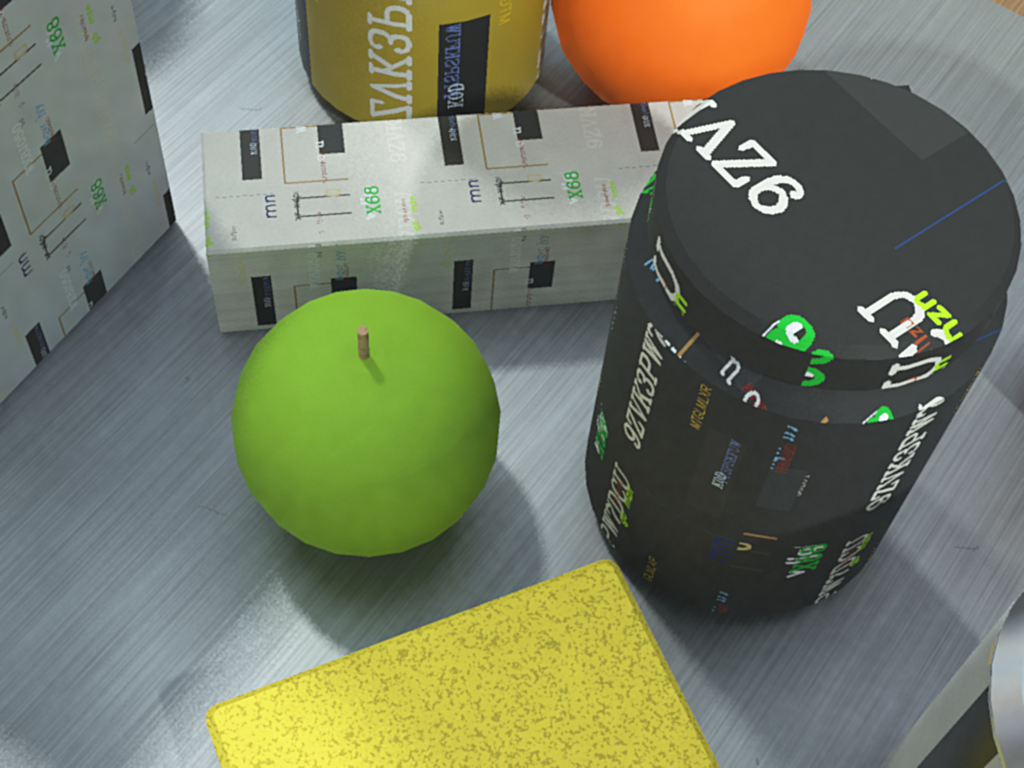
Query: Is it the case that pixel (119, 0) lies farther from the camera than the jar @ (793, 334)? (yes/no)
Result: Yes.
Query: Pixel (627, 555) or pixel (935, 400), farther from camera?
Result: My answer is pixel (627, 555).
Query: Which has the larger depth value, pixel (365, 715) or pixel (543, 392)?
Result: pixel (543, 392)
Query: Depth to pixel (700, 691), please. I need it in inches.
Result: 14.7 in or so.
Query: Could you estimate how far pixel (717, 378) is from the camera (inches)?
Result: The camera is 11.9 in from pixel (717, 378).
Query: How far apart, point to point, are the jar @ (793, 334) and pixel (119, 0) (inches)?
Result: It's about 7.2 in.
